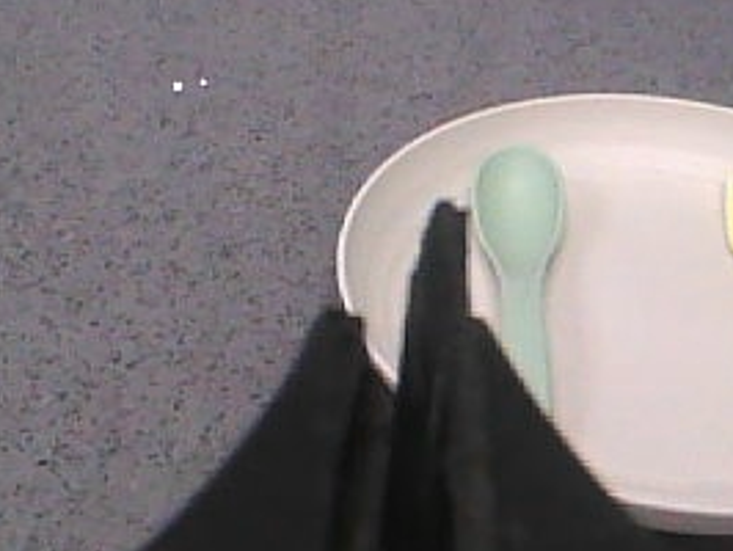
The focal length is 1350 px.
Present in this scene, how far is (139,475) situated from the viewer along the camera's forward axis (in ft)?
1.395

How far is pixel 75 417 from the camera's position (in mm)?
446

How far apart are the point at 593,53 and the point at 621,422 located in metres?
0.255

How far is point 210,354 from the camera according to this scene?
1.542 feet

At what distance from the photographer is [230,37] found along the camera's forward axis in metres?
0.652

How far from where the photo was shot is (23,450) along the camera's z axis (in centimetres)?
43.4

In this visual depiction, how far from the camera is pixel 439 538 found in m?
0.097

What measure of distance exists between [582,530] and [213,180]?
18.87 inches

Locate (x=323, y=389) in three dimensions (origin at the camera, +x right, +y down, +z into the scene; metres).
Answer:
(-0.003, 0.008, 0.102)

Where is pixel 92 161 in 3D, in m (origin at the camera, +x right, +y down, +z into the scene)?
(-0.114, -0.048, 0.563)

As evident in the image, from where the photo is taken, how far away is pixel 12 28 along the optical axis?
0.657 m

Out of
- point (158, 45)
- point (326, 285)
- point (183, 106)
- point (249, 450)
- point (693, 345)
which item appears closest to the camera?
point (249, 450)

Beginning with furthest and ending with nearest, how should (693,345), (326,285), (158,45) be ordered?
(158,45), (326,285), (693,345)

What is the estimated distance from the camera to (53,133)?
1.904 ft

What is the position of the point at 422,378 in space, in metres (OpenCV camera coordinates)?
(0.005, 0.008, 0.112)

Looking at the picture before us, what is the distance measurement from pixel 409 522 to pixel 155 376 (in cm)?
36.1

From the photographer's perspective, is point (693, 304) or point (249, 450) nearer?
point (249, 450)

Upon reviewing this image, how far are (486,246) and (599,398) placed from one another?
0.076m

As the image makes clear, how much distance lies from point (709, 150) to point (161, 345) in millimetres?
231

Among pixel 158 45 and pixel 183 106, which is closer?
pixel 183 106

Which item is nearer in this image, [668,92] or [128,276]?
[128,276]

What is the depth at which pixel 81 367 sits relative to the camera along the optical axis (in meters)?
0.463

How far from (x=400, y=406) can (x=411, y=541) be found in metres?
0.014
